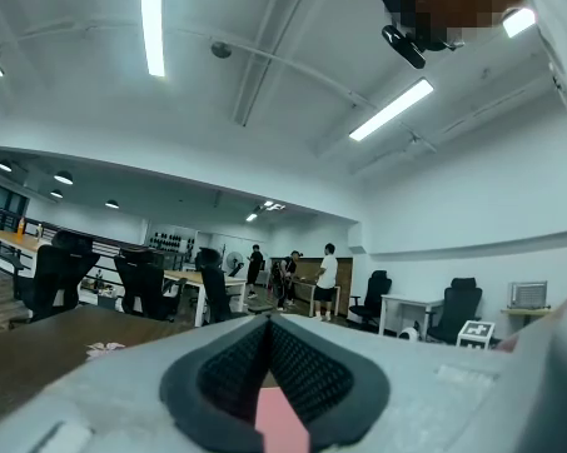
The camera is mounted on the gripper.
how about the surface at (396,187), is it farther than 740 cm from the camera
Answer yes or no.
Answer:
No
which of the surface at (269,248) and the surface at (155,183) does the camera see from farther away
Answer:
surface at (269,248)
The surface at (123,80) or the surface at (280,302): which one is farther away from the camera?
Answer:
surface at (280,302)
What depth would a depth sensor at the camera report for the surface at (343,252) in centimeters? Number only.
Answer:
431
